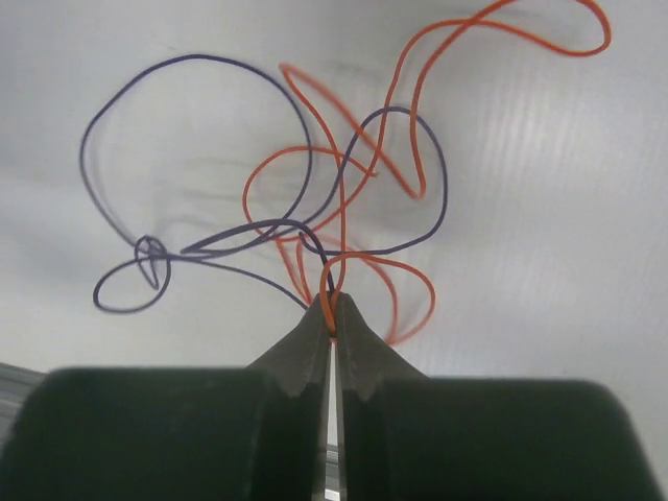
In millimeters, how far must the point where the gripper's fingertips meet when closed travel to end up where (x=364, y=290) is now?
71

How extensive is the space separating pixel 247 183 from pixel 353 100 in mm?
68

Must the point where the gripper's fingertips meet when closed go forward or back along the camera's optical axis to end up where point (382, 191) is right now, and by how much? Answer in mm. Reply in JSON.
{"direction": "forward", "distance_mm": 48}

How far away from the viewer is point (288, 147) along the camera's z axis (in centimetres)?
20.1

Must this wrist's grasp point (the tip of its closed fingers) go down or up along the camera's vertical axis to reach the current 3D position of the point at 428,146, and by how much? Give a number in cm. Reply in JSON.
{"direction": "up", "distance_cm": 6.7}

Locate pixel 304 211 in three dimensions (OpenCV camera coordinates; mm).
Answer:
(-16, -23, 210)

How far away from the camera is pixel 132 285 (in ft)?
0.83

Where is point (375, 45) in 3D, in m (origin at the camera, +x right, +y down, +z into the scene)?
(0.017, -0.092, 0.176)

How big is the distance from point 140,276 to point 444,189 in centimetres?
18.6

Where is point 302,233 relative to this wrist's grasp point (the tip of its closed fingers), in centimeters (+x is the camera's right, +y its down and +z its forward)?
(-1.6, -3.0, 6.5)

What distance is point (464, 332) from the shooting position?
21.3cm

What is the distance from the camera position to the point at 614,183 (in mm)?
173

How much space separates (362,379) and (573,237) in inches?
6.15

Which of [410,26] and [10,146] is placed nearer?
[410,26]

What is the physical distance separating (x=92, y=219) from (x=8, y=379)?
0.585 ft

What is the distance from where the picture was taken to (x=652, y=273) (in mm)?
182

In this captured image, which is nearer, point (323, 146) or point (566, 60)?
point (566, 60)

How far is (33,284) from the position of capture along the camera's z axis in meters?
0.27

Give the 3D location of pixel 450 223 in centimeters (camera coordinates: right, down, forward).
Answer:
(5.5, -1.5, 19.5)

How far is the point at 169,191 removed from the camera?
0.22 metres

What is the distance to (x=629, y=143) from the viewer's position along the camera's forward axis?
0.548 ft

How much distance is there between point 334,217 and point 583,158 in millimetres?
115

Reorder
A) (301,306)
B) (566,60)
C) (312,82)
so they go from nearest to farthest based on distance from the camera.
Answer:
(566,60) → (312,82) → (301,306)

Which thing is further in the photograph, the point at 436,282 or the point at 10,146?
the point at 10,146

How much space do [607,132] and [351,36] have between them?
0.380 ft

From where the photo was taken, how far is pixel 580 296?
7.60 inches

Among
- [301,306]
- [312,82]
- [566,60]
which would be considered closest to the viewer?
[566,60]
